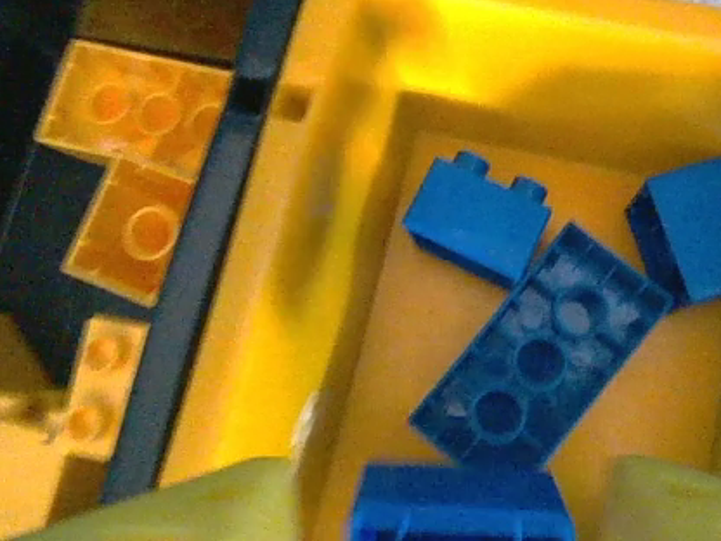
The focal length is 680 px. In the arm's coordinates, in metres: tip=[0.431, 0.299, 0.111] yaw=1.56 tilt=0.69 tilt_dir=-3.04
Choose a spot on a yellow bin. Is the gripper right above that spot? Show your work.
Yellow bin: pixel (610, 9)
Going straight down, the gripper lands at: (474, 451)
Offset right in the picture ≈ 0.028 m
Offset up in the picture ≈ 0.080 m
Picture right, in the arm's axes = (cos(yaw), sin(yaw)) = (cos(1.56), sin(1.56)) = (0.011, 1.000)
Picture up, in the arm's axes = (-sin(yaw), cos(yaw)) = (-1.000, 0.011)
Move = offset right * picture right + offset up * picture up = 0.028 * (0.011, 1.000) + 0.080 * (-1.000, 0.011) = (-0.080, 0.029) m
Goal = tip + move = (0.431, 0.299) + (-0.080, 0.029) = (0.351, 0.328) m
Distance to move = sqrt((-0.080)^2 + 0.029^2) = 0.085 m
Lined up (within 0.02 m)? 0.085 >= 0.02, so no
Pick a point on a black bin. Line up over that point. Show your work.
Black bin: pixel (255, 111)
Going straight down, the gripper lands at: (474, 451)
Offset right in the picture ≈ -0.038 m
Offset up in the picture ≈ 0.065 m
Picture right, in the arm's axes = (cos(yaw), sin(yaw)) = (cos(1.56), sin(1.56)) = (0.011, 1.000)
Picture up, in the arm's axes = (-sin(yaw), cos(yaw)) = (-1.000, 0.011)
Move = offset right * picture right + offset up * picture up = -0.038 * (0.011, 1.000) + 0.065 * (-1.000, 0.011) = (-0.065, -0.037) m
Goal = tip + move = (0.431, 0.299) + (-0.065, -0.037) = (0.366, 0.262) m
Distance to move = sqrt((-0.065)^2 + (-0.037)^2) = 0.075 m
Already lined up (within 0.02 m)? 0.075 >= 0.02, so no
